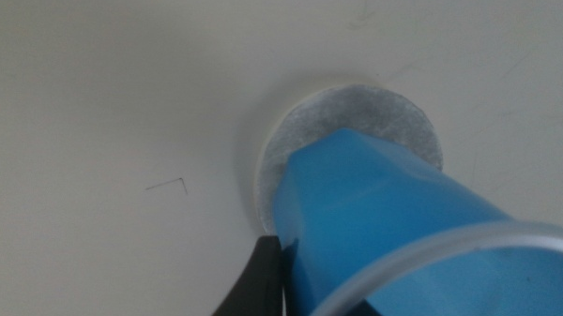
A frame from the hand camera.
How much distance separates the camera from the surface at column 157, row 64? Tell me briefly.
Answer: About 18.3 cm from the camera.
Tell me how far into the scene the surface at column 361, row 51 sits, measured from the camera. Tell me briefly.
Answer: Roughly 20.4 cm.
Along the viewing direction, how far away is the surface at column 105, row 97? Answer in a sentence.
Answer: The surface at column 105, row 97 sits about 17.9 cm away.
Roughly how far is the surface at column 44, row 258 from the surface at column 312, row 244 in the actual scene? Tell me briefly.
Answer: roughly 12.0 cm
